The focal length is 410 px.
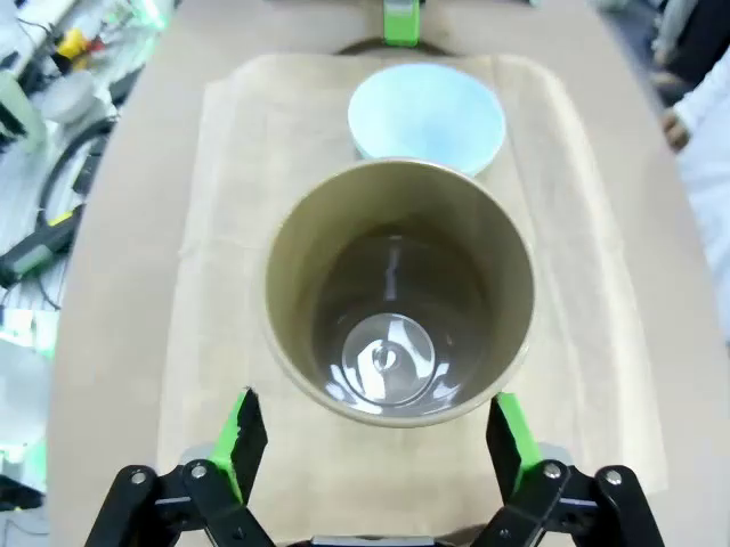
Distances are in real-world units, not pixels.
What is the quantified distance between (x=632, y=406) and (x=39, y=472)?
2.112ft

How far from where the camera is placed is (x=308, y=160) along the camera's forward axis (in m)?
0.326

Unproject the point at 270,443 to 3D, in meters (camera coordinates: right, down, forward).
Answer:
(-0.062, 0.103, 0.252)

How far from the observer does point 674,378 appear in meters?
0.264

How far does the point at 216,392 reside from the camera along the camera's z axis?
258mm

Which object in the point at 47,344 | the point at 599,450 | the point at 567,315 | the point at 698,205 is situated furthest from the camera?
the point at 47,344

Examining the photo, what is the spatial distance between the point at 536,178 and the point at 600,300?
0.368 feet

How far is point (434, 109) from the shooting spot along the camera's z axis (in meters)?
0.283

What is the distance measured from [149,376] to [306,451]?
134 millimetres

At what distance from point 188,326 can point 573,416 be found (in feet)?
0.935

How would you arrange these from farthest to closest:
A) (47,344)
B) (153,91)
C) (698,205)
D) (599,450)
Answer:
(47,344) → (153,91) → (698,205) → (599,450)

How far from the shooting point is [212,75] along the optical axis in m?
0.385

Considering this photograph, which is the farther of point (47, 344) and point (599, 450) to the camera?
point (47, 344)

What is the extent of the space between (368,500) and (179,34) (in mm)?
547

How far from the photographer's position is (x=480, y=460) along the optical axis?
246 millimetres

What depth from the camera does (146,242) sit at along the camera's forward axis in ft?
1.044

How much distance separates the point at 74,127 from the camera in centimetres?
56.6

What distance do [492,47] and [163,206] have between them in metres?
0.376

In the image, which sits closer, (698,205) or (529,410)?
(529,410)

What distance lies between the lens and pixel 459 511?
0.234 metres

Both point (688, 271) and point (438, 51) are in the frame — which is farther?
point (438, 51)

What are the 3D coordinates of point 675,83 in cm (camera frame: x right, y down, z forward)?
(162.5, -106.1, 154.2)

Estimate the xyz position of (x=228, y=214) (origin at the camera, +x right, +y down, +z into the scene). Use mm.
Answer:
(-105, -54, 302)
